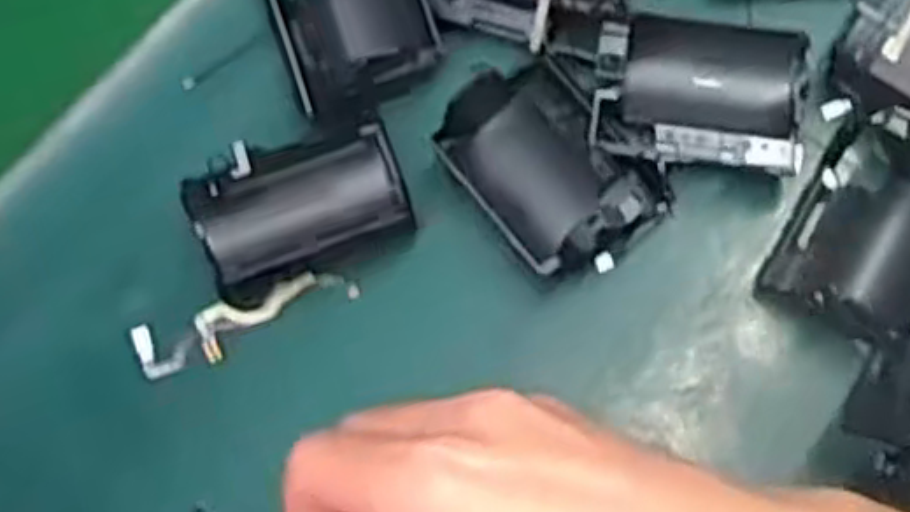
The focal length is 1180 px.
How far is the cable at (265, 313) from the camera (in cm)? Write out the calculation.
Endpoints: (134, 358), (359, 289)
Physical size ≈ 8.0 cm
Size in pixels = √((359 - 134)² + (358 - 289)²) = 235 px
Distance = focal length × physical size / size in pixels = 1180 × 8.0 / 235 = 40.2 cm
